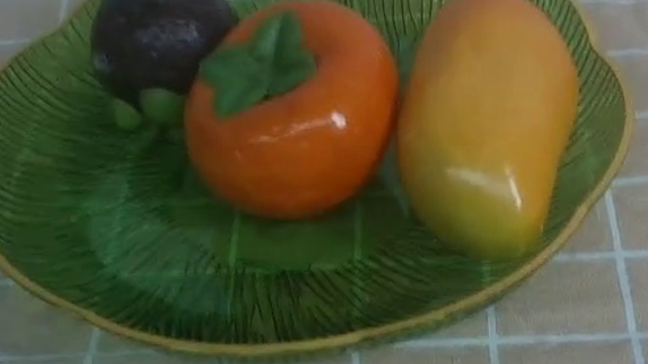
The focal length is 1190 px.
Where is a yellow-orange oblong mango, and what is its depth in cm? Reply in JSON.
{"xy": [488, 113], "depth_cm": 41.0}
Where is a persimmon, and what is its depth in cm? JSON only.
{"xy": [289, 113], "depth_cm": 41.2}
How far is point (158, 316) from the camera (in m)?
0.428
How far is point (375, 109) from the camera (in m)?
0.420
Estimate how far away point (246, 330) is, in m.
0.423
